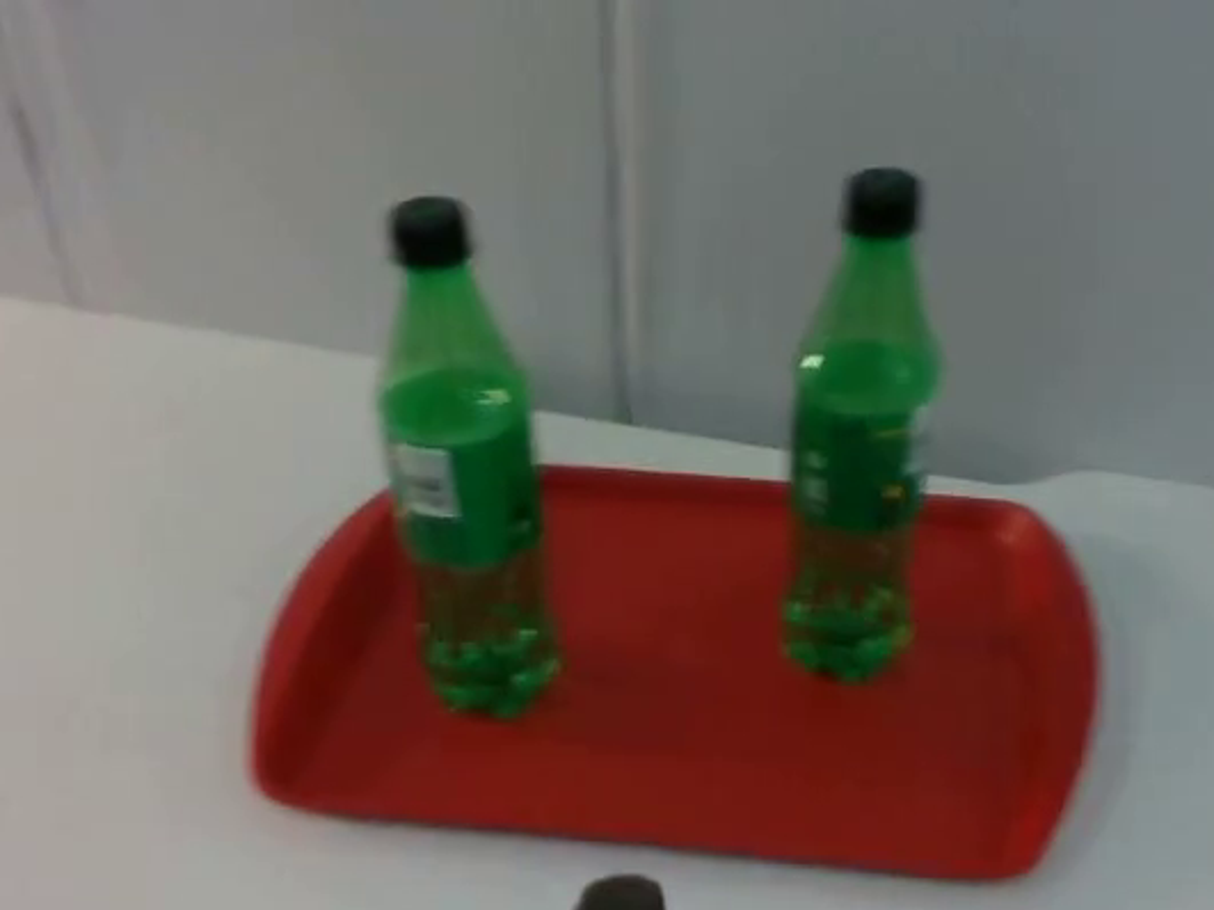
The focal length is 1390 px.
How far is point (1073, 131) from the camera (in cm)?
66.6
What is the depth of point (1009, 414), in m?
0.785
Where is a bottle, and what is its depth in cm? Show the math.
Location: (453, 387)
Endpoints: (390, 468), (530, 446)
Apparent size = √((530 - 390)² + (468 - 446)²) = 142 px
True size ≈ 5.6 cm
Depth = focal length · true size / apparent size = 1390 · 5.6 / 142 = 54.8 cm
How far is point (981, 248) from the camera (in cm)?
72.2
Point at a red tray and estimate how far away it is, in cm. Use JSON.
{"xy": [677, 732], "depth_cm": 63.6}
